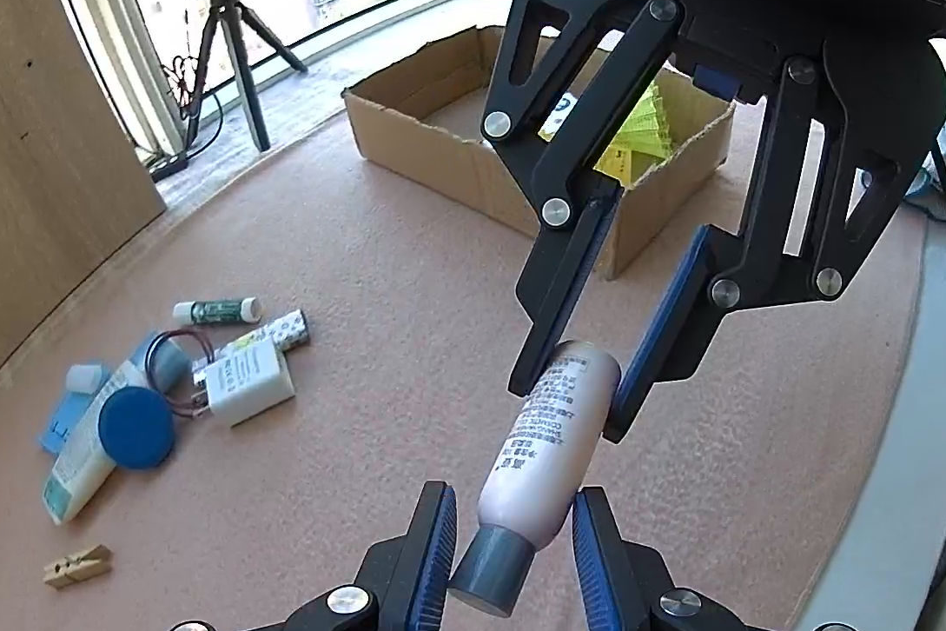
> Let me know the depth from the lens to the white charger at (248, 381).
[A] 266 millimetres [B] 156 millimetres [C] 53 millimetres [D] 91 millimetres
[A] 266 millimetres
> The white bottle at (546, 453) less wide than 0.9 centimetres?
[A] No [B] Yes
[A] No
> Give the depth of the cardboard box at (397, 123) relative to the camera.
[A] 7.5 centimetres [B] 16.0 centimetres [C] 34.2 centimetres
[C] 34.2 centimetres
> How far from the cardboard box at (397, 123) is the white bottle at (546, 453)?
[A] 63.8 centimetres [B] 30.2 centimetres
[B] 30.2 centimetres
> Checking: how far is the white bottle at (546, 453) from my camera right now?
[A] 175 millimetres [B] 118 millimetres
[B] 118 millimetres
